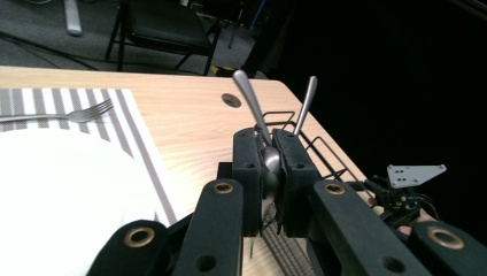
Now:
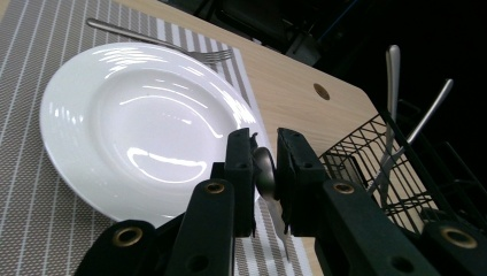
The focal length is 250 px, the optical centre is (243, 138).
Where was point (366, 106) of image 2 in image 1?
[284, 96]
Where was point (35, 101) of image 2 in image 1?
out of view
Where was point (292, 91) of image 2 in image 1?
[196, 112]
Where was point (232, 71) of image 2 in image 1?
[122, 117]
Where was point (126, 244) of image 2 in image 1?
on the gripper
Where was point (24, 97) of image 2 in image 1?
out of view
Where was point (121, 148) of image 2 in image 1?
out of view
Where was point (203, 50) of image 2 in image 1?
[85, 105]
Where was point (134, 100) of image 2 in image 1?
out of view
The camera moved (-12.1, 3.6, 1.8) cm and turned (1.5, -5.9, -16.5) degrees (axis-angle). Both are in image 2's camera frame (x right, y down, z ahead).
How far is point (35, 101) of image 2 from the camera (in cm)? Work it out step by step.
Match in image 1: out of view, so can't triangulate
Depth ≈ 21.2 cm
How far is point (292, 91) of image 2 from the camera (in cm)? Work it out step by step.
Match in image 1: (196, 112)
Lens distortion: small
Corrected for the turn = (196, 112) rotated by (-1.5, 5.9, 16.5) degrees = (230, 110)
Parallax in x = 230 - 292 = -62 px
Pixels from centre = 230 - 243 = -13 px
Depth = (focal length × move right - pixels from centre × move ahead) / parallax = (250 × (-12.1) - (-13) × 1.8) / (-62) = (-3025 - (-23.4)) / (-62) = -3001.6 / (-62) = 48.4 cm
